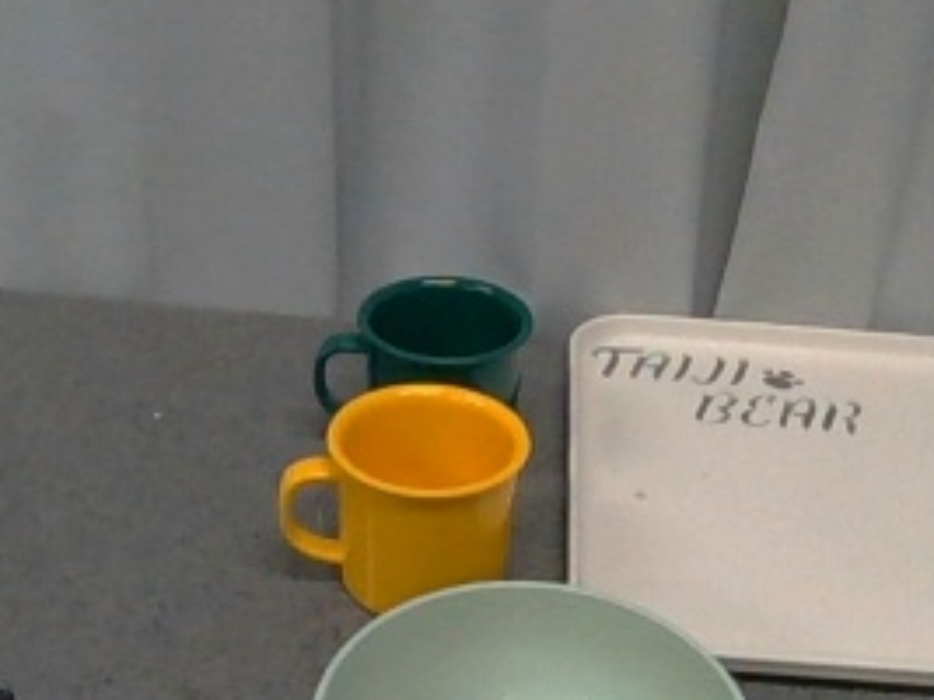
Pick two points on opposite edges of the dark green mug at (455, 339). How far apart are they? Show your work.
Actual size ≈ 9.4 cm
Edge pixels: (318, 347), (531, 335)
Size in the image = √((531 - 318)² + (347 - 335)²) = 213 px
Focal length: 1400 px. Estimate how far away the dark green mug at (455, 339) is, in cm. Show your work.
Depth = focal length · actual size / size in the image = 1400 · 9.4 / 213 = 61.8 cm
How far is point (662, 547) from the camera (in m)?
0.594
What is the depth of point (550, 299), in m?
0.745
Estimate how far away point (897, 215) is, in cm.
70.7
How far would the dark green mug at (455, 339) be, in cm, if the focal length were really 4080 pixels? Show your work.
Depth = focal length · actual size / size in the image = 4080 · 9.4 / 213 = 180.1 cm
